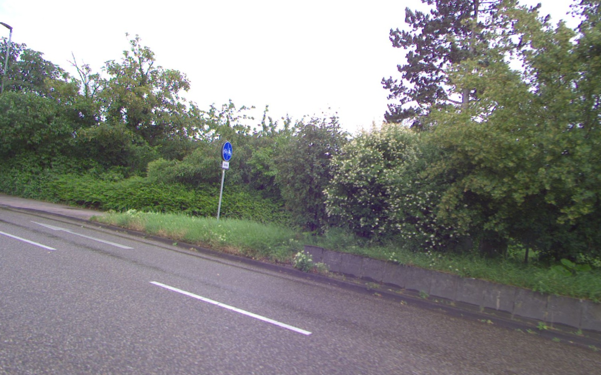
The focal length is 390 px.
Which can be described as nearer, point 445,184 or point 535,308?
point 535,308

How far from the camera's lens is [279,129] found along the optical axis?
21725mm

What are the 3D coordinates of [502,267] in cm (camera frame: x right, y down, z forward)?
(398, 151, 767)

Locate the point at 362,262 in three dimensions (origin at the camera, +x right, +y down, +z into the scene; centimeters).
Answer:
(138, 160, 862)

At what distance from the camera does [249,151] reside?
2064 centimetres

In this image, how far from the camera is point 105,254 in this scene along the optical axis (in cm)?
825

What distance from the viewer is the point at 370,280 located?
8500 millimetres

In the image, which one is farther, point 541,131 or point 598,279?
point 541,131

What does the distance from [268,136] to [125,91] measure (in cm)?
773

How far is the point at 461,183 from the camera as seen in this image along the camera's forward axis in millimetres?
7707

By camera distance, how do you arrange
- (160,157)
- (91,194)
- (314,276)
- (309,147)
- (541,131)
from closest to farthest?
(541,131)
(314,276)
(309,147)
(91,194)
(160,157)

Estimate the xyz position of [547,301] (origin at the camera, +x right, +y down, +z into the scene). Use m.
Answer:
(4.35, 1.94, 6.83)

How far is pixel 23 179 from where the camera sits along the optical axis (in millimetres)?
19643

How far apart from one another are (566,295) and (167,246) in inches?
356

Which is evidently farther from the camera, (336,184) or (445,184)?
(336,184)

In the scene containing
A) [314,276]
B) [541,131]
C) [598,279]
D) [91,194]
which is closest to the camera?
[598,279]

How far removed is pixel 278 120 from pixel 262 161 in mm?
4246

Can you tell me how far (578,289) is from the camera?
673 centimetres

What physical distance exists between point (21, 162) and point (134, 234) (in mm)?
12319

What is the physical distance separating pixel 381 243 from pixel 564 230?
3.88 m

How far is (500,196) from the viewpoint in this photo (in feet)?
22.9

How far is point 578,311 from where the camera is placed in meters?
6.59

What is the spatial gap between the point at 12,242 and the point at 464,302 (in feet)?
30.1
